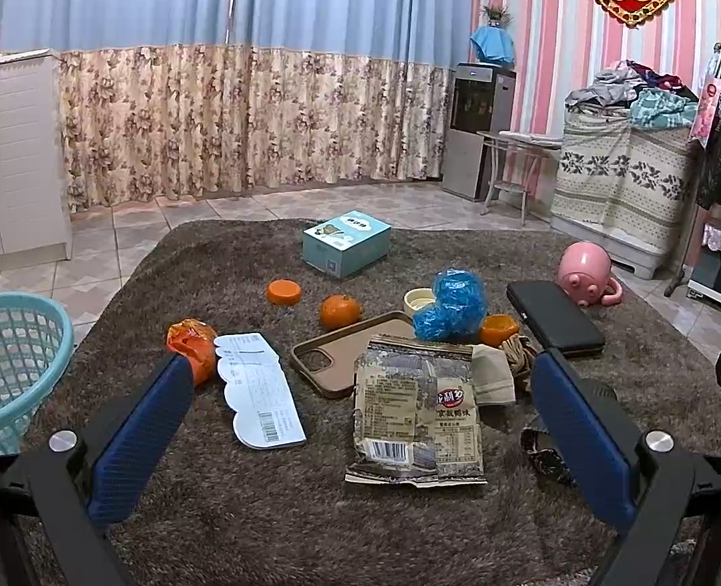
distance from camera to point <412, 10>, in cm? roughly 248.7 cm
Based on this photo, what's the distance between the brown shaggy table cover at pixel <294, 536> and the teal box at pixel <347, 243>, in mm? roughly 376 mm
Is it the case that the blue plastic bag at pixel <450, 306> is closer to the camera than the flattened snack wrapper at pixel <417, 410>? no
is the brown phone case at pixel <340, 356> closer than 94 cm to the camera yes
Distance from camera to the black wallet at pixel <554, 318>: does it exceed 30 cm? yes
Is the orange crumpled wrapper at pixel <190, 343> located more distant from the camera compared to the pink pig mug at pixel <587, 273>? no
